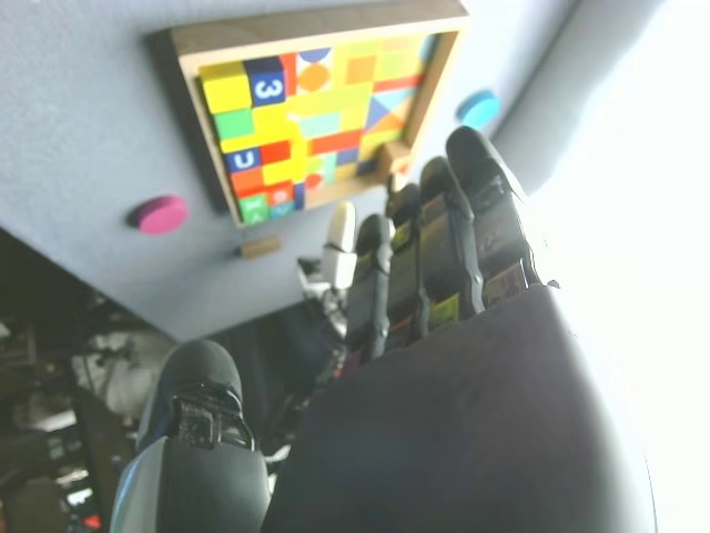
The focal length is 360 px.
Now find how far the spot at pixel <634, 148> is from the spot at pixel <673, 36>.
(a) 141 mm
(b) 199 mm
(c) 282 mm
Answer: (a)
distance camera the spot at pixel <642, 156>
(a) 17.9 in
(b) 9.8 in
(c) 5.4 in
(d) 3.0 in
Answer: (a)
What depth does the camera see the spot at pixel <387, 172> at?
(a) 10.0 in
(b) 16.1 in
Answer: (b)
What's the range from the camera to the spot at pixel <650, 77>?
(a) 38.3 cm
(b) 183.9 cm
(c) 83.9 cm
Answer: (a)
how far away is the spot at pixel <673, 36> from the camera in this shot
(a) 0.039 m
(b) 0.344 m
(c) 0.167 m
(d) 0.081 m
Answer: (b)
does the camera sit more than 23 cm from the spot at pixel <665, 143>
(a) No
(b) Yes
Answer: (b)
